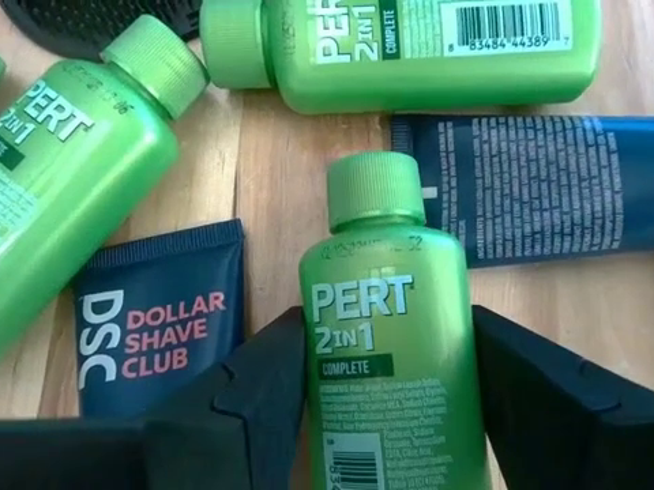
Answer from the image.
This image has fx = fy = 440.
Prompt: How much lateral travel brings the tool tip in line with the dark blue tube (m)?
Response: Right by 0.045 m.

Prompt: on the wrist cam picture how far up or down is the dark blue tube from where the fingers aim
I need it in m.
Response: Up by 0.033 m.

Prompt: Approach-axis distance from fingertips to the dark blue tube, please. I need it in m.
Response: 0.005 m.

